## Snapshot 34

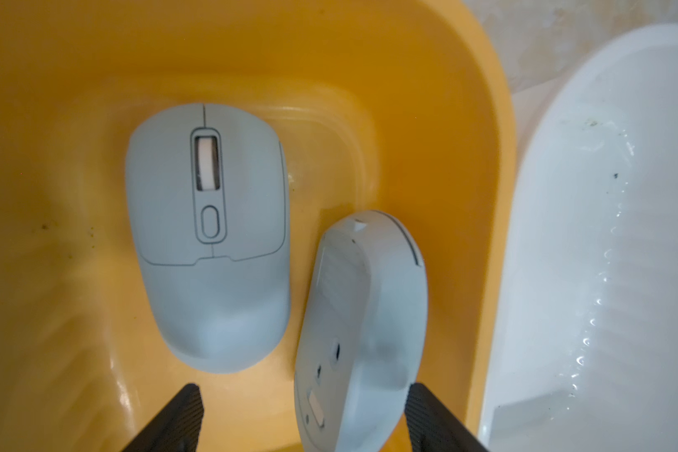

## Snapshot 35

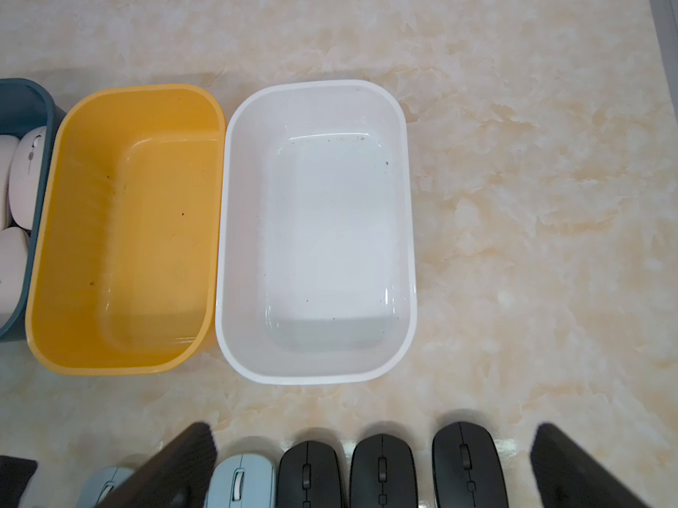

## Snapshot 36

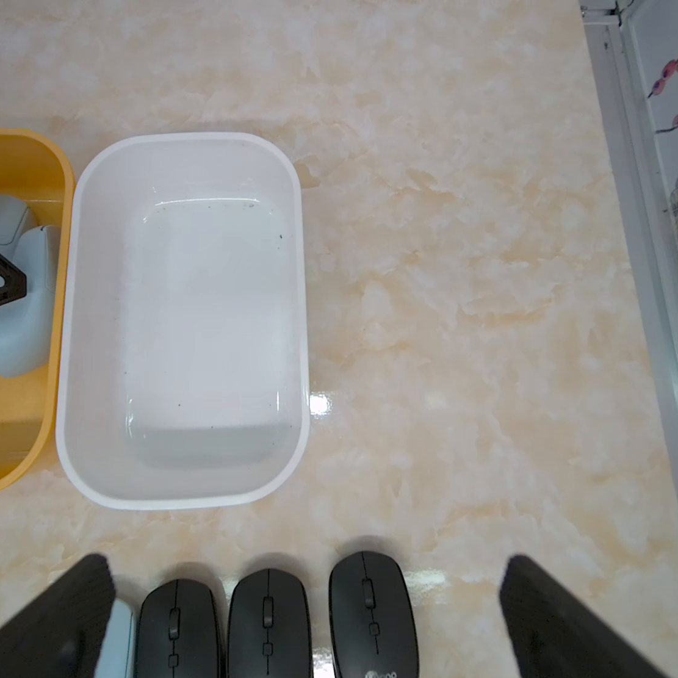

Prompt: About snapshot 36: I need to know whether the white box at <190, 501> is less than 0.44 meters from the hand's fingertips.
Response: yes

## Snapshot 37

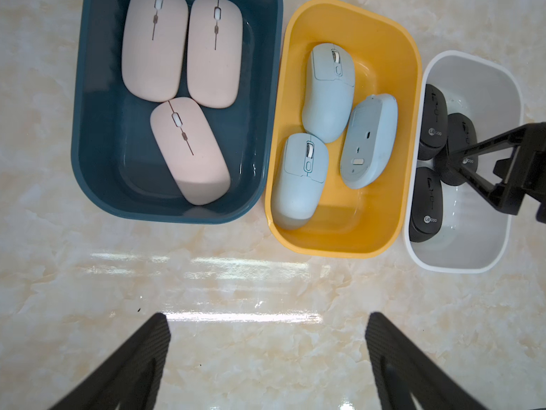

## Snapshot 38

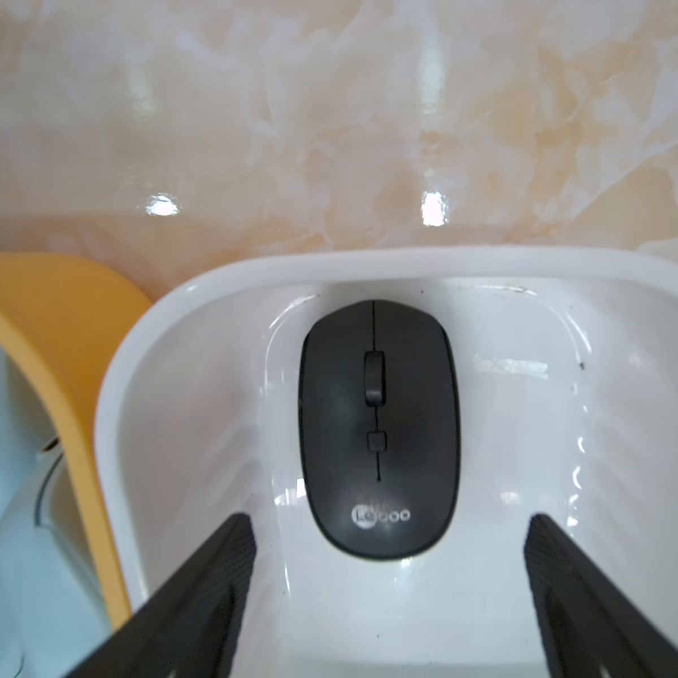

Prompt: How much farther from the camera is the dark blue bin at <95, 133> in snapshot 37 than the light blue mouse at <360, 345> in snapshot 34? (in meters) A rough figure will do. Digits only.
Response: 0.12

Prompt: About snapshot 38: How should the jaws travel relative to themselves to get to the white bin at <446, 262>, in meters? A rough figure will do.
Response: right: 0.01, up: 0.07, forward: 0.01

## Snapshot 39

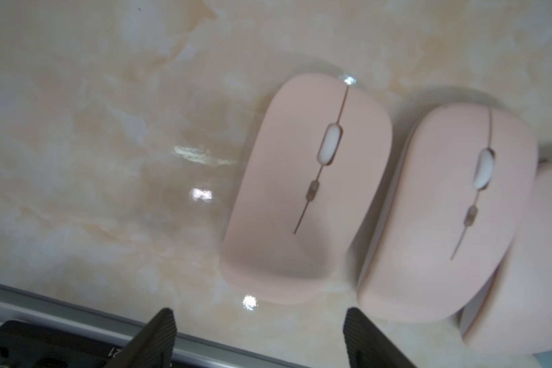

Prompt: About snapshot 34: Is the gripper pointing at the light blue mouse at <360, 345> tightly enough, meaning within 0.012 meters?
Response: no

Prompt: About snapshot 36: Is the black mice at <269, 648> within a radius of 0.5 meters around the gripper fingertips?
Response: yes

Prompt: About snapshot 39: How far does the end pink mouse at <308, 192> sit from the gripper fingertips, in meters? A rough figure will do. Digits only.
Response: 0.05

